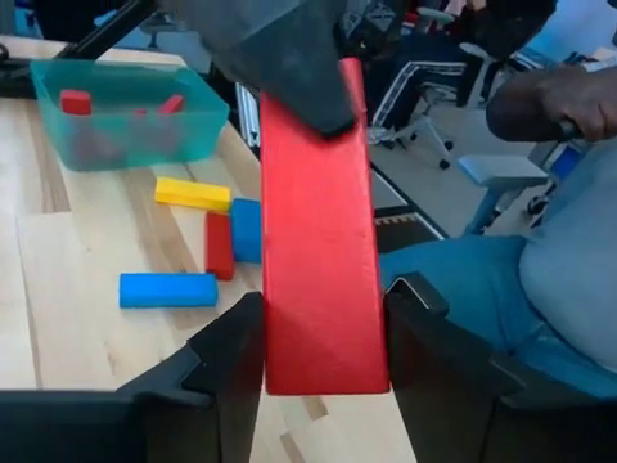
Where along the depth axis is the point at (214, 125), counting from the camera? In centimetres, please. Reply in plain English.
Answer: The depth of the point at (214, 125) is 46.7 centimetres.
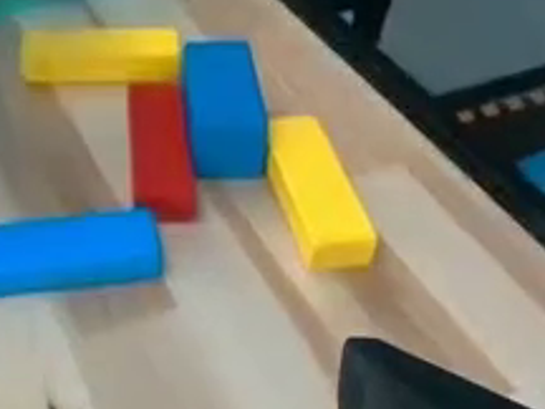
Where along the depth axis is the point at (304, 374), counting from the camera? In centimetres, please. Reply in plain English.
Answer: The depth of the point at (304, 374) is 27.8 centimetres.
